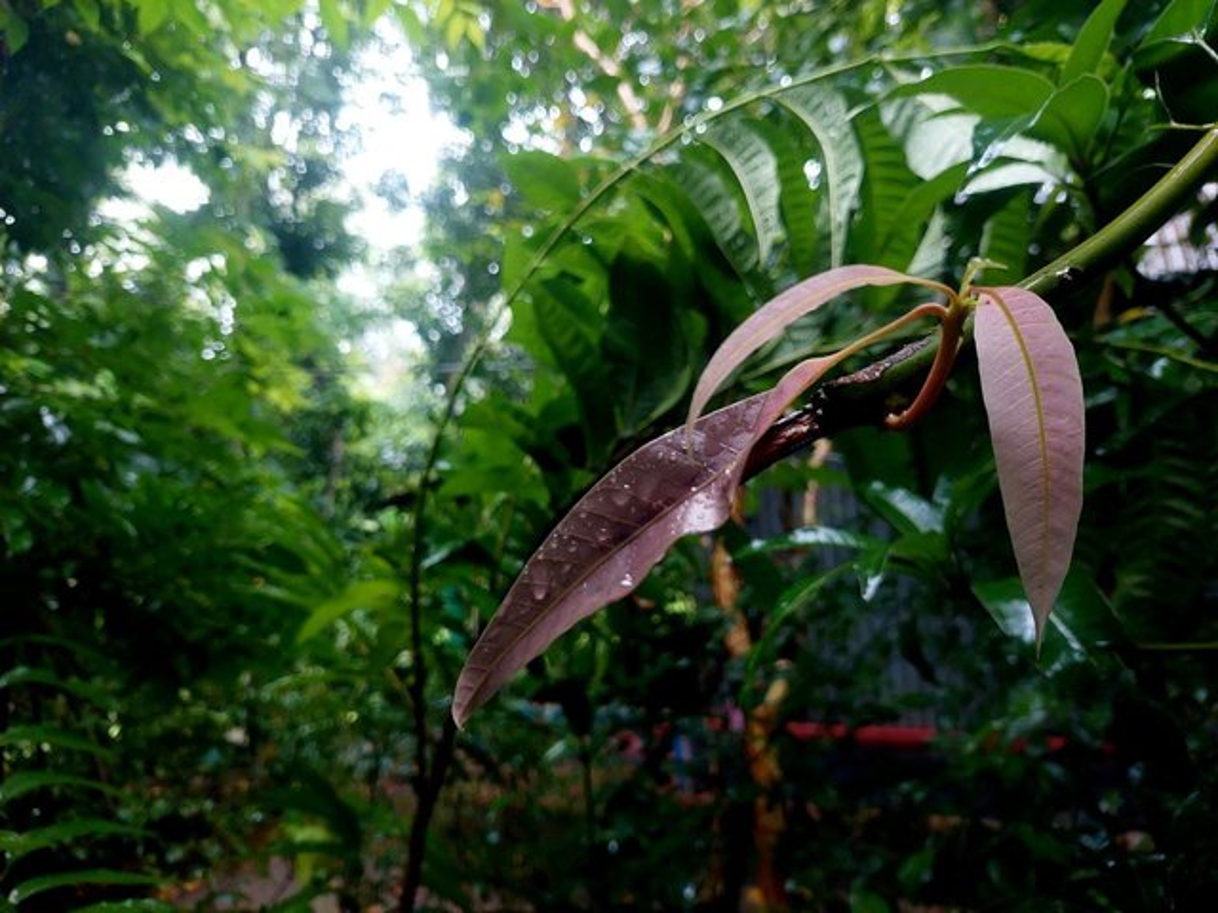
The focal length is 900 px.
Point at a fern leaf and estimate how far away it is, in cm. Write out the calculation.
Position in the image: (832, 155)
Opposite edges: (817, 86), (840, 265)
Apparent span = √((840 − 817)² + (265 − 86)²) = 180 px
Physical span ≈ 10.6 cm
Depth = focal length × physical span / apparent span = 900 × 10.6 / 180 = 53.0 cm
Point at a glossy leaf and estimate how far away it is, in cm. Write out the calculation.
Position in the image: (625, 531)
Opposite edges: (453, 699), (849, 349)
Apparent span = √((849 − 453)² + (699 − 349)²) = 529 px
Physical span ≈ 16.8 cm
Depth = focal length × physical span / apparent span = 900 × 16.8 / 529 = 28.6 cm
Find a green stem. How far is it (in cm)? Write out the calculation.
Position in the image: (547, 253)
Opposite edges: (410, 619), (986, 42)
Apparent span = √((986 − 410)² + (619 − 42)²) = 815 px
Physical span ≈ 50.1 cm
Depth = focal length × physical span / apparent span = 900 × 50.1 / 815 = 55.3 cm
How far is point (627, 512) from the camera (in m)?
0.291
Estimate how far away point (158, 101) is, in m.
0.780
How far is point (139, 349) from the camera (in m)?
0.777
